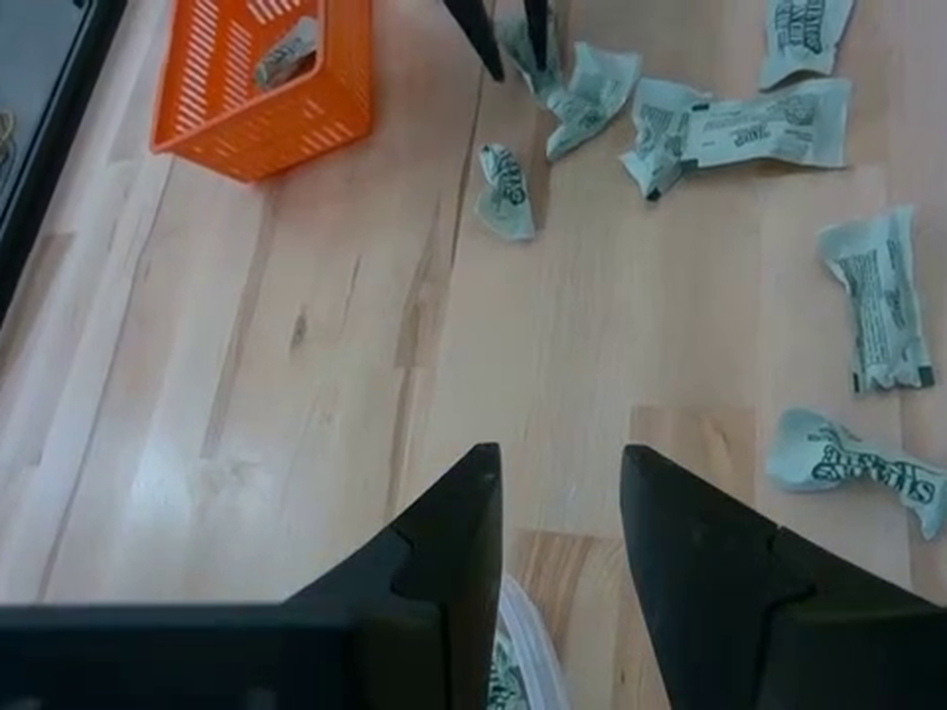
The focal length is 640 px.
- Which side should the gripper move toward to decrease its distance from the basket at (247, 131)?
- left
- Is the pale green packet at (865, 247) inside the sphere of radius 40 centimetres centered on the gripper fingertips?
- yes
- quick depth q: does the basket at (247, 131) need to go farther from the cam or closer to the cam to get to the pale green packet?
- closer
